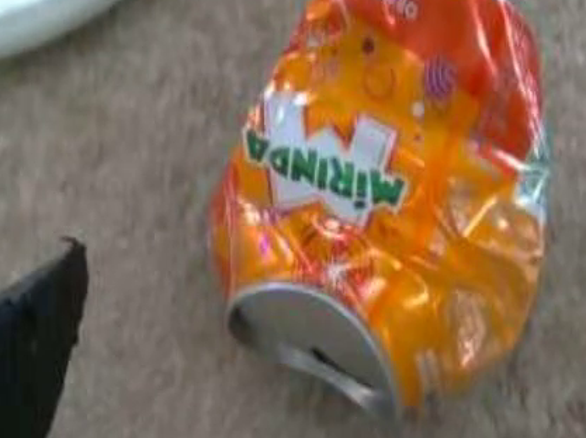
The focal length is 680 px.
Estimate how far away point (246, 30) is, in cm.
25.8
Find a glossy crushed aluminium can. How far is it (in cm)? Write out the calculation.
Pixel: (381, 202)
Endpoints: (258, 101), (542, 253)
Size in pixels = √((542 - 258)² + (253 - 101)²) = 322 px
Physical size ≈ 8.5 cm
Depth = focal length × physical size / size in pixels = 680 × 8.5 / 322 = 18.0 cm
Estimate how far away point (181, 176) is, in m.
0.234
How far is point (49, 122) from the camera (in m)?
0.240
